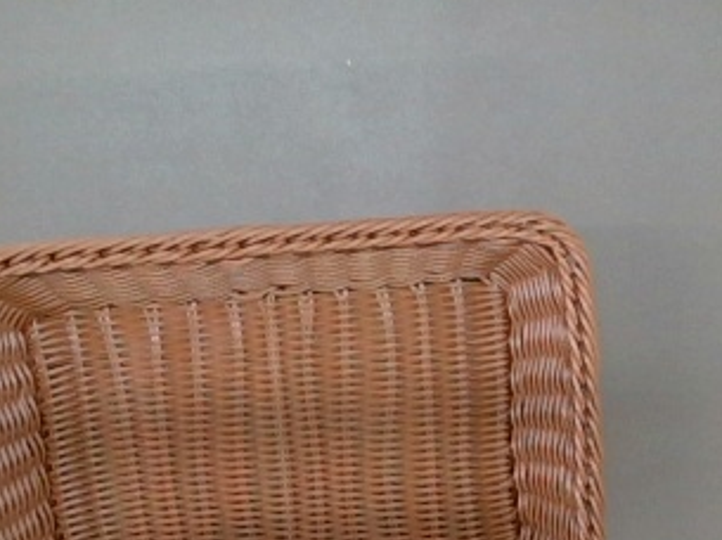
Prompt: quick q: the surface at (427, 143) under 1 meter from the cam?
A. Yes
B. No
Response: A

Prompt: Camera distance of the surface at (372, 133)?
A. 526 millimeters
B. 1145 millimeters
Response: A

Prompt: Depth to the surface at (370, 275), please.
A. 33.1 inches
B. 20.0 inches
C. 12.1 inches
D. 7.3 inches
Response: B

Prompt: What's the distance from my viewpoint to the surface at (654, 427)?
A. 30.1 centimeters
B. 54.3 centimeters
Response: B

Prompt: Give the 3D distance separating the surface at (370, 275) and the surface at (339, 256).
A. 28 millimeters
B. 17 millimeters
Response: A

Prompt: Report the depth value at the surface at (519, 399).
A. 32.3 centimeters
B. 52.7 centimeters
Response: B

